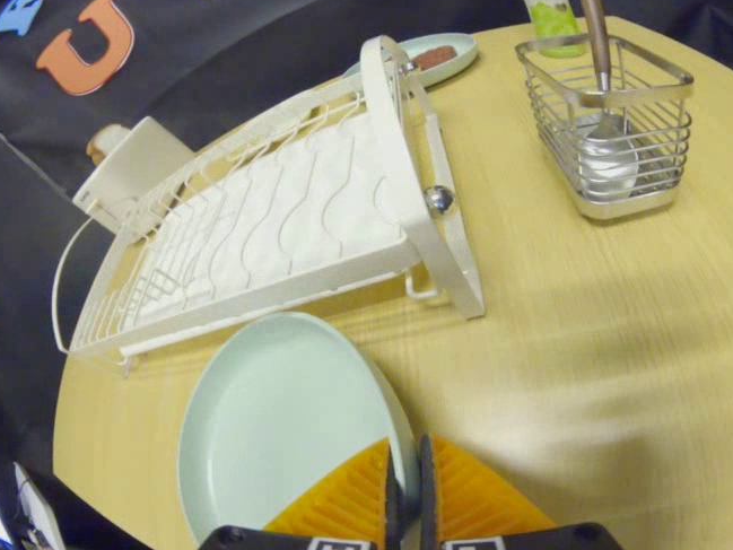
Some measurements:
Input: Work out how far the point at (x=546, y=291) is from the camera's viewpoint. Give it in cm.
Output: ~16.9 cm
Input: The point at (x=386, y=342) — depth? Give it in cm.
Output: ~19.4 cm
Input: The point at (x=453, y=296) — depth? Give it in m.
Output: ~0.159 m
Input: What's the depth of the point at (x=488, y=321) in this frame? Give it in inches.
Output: ~6.9 in
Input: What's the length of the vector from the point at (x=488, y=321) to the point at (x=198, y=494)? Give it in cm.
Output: ~21.7 cm
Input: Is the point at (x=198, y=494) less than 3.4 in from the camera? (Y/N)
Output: N
